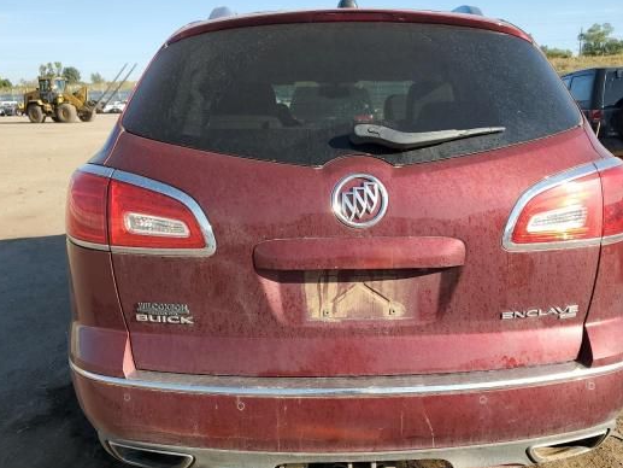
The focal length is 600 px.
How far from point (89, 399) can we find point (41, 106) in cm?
4057

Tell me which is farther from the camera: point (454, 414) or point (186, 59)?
point (186, 59)

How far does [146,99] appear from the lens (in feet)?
6.89

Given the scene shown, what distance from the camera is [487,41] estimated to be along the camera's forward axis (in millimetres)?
2074

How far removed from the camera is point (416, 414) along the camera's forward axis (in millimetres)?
1762

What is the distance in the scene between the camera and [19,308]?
4.60 m

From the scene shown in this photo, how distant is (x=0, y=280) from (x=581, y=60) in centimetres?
5969

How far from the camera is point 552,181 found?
1.79 m

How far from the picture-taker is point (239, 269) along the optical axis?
1.80 m

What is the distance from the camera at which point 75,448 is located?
2.81 m

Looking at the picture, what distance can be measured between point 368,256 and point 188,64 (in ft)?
3.16

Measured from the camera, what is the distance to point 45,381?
11.3 feet

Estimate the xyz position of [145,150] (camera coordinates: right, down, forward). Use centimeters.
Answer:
(-52, -26, 192)

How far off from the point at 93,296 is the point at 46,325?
2.63 meters

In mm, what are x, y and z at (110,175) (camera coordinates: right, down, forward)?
(-629, -183, 1903)

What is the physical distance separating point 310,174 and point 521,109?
738 mm

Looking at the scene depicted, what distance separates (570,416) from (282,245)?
3.38 ft

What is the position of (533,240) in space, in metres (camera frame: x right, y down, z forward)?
(0.67, 0.02, 1.78)

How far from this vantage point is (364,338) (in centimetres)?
180

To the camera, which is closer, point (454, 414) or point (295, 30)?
point (454, 414)
